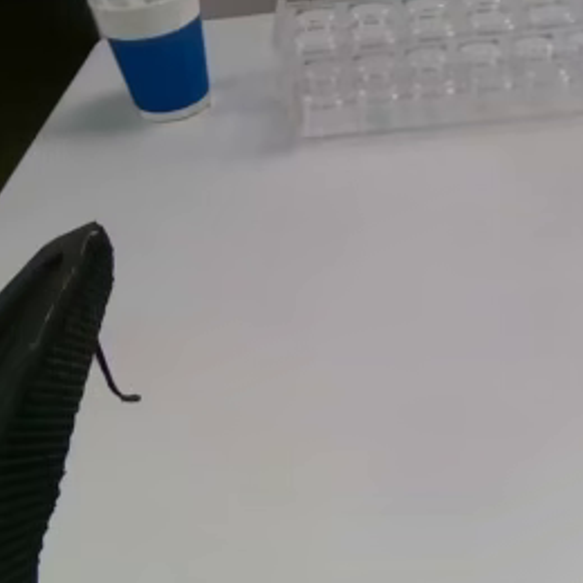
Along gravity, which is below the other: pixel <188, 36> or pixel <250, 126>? Pixel <250, 126>
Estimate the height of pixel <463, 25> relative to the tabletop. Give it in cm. 6.2 cm
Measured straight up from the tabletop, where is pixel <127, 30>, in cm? 7.2 cm
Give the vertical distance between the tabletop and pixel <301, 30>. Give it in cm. 6.6 cm
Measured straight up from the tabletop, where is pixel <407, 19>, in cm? 6.3 cm
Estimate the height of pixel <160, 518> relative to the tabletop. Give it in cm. 0.0 cm
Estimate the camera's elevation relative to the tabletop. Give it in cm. 25.9 cm
